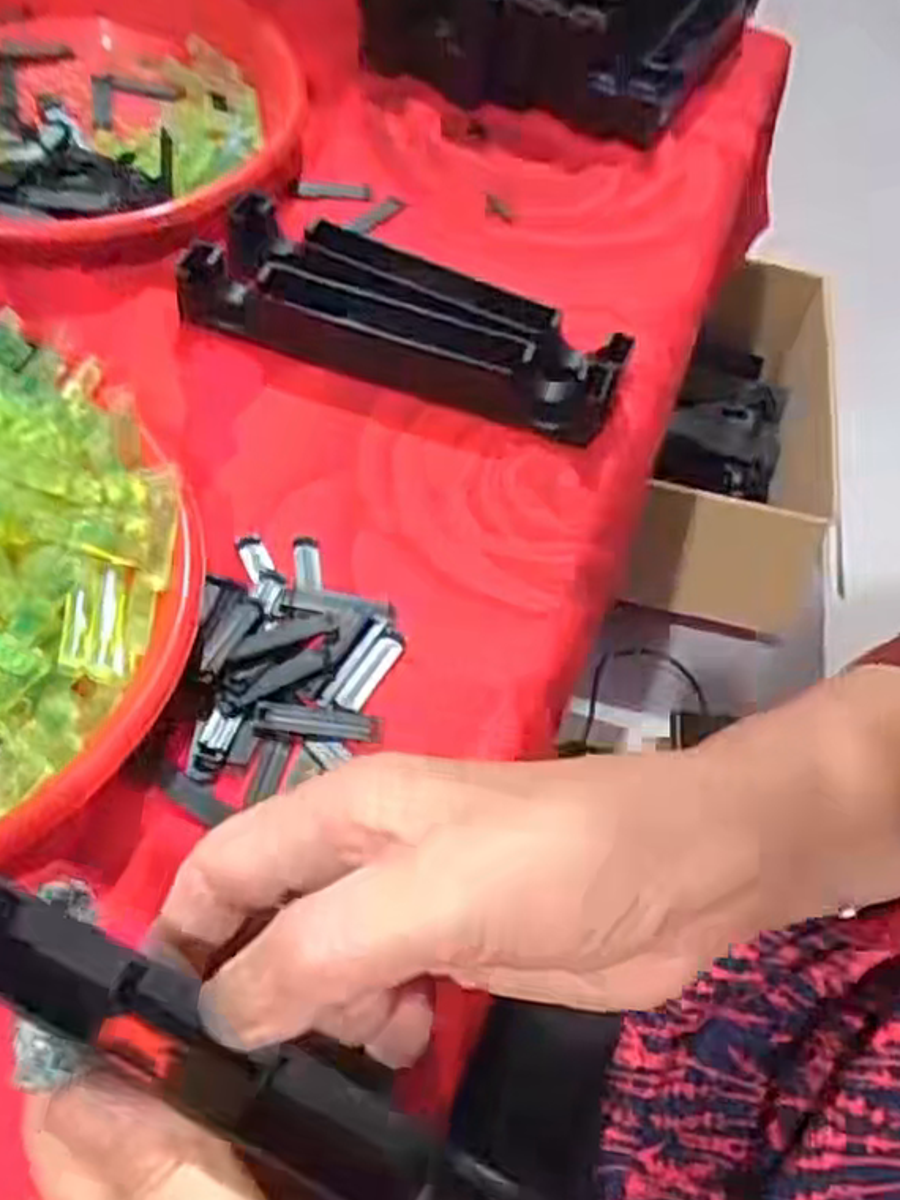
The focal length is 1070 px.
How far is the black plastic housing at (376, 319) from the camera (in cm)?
48.2
